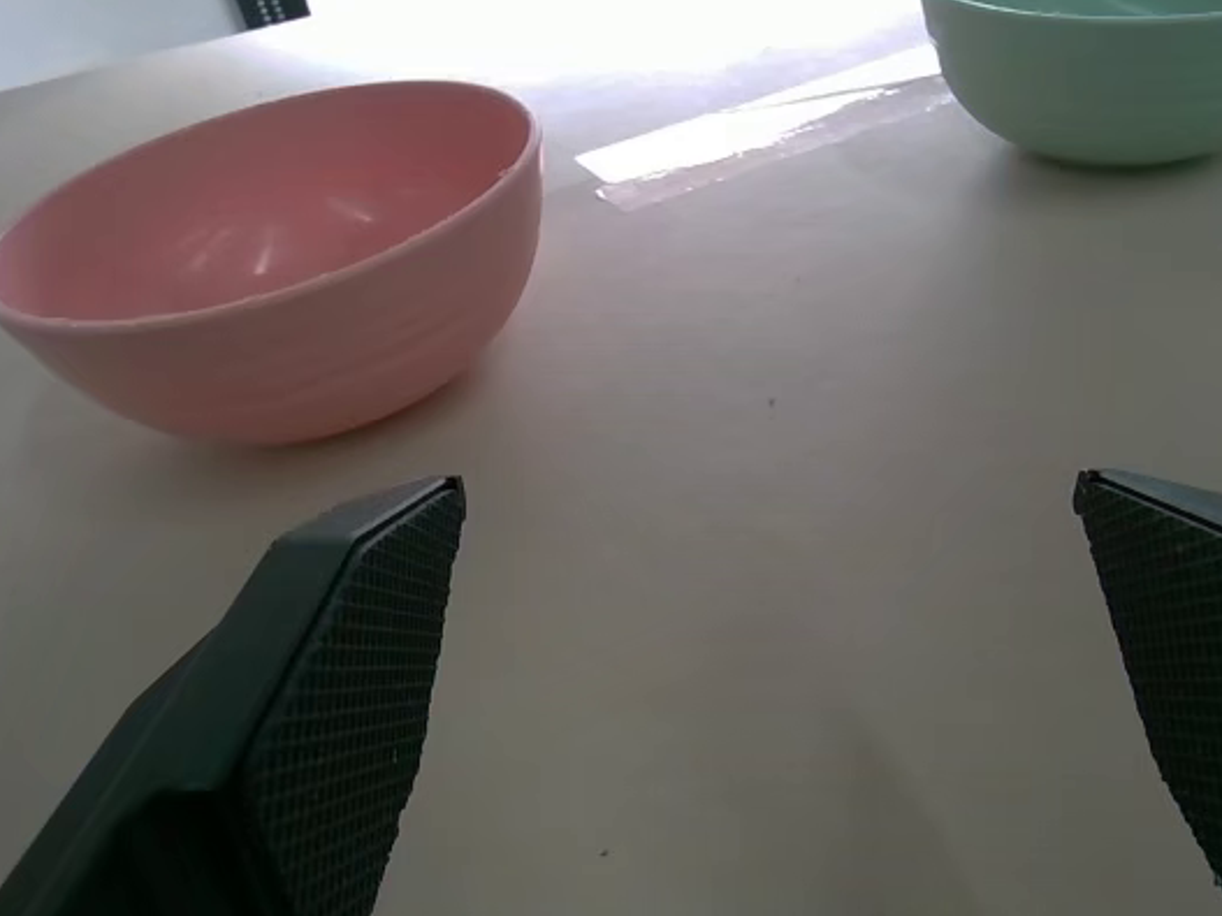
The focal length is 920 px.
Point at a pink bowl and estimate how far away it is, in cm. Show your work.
Location: (325, 309)
Endpoints: (28, 350), (539, 196)
Apparent size = sqrt((539 - 28)**2 + (350 - 196)**2) = 534 px
Real size ~ 11.5 cm
Distance from the camera = focal length * real size / apparent size = 920 * 11.5 / 534 = 19.8 cm
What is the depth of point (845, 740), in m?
0.141
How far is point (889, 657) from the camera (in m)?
0.152
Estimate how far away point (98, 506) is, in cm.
21.7
